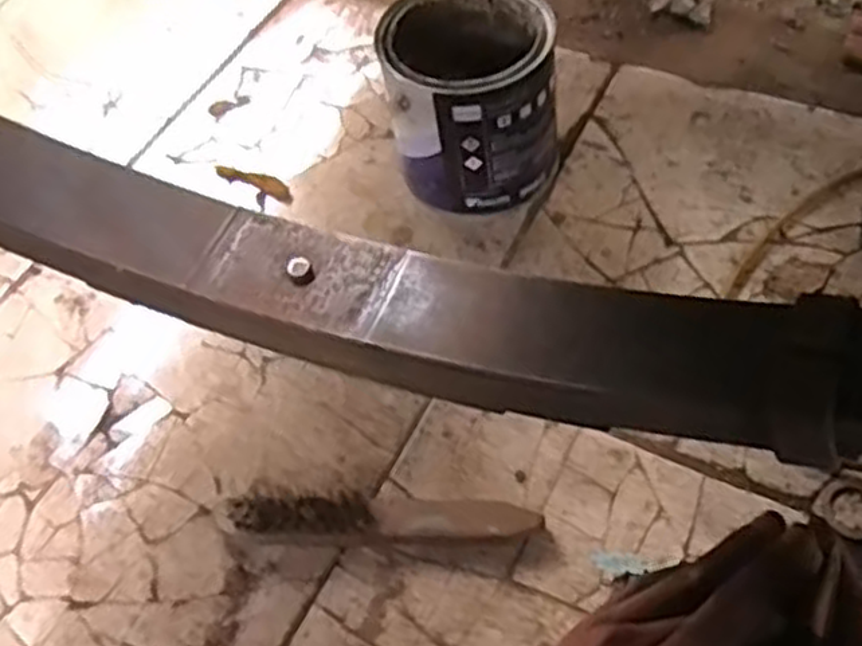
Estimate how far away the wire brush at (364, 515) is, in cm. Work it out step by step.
Edge pixels: (229, 519), (544, 519)
True span parallel to the image plane ≈ 23.0 cm
Span in pixels = 544 - 229 = 315 px
Focal length ≈ 910 px
Distance from the camera = focal length * true span / span in pixels = 910 * 23.0 / 315 = 66.4 cm
